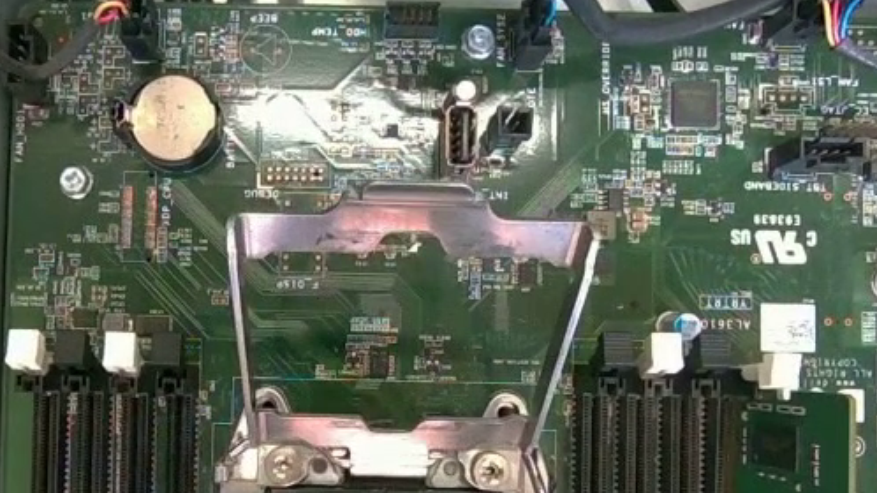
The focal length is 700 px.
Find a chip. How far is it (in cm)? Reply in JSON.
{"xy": [696, 99], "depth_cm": 16.5}
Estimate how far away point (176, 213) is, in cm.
16.5
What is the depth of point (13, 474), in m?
0.161
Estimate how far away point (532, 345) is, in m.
0.163
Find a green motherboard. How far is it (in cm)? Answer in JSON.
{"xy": [652, 143], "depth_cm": 16.5}
